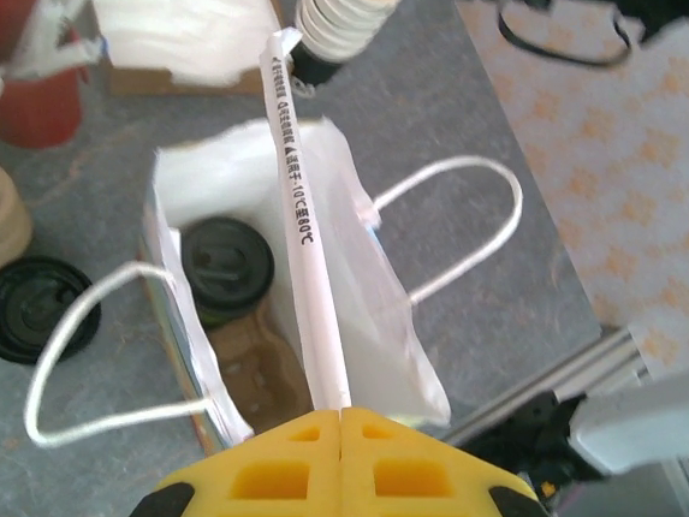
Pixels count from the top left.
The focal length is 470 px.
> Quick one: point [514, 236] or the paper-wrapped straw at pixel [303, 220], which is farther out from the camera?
point [514, 236]
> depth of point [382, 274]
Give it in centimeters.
roughly 30.8 cm
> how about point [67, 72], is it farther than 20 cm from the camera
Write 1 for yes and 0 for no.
1
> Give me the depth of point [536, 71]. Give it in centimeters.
roughly 78.9 cm
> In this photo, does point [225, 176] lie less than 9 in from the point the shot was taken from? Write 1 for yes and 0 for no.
0
